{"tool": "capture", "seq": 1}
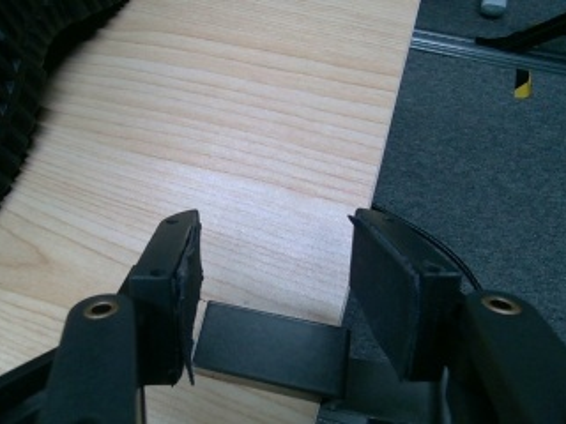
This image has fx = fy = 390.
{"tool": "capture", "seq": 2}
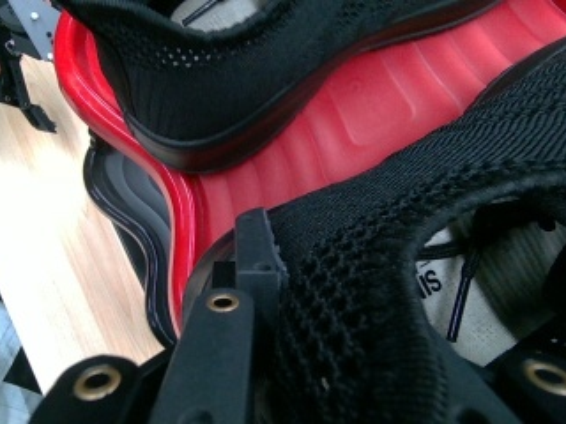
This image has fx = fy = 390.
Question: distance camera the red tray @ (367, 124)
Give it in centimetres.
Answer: 22.1 centimeters

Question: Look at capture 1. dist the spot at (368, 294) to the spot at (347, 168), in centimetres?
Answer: 7.3 centimeters

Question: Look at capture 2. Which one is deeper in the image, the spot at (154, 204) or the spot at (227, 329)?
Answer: the spot at (154, 204)

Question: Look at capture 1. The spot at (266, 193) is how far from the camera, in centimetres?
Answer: 14.7 centimeters

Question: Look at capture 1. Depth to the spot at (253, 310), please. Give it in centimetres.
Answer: 11.8 centimeters

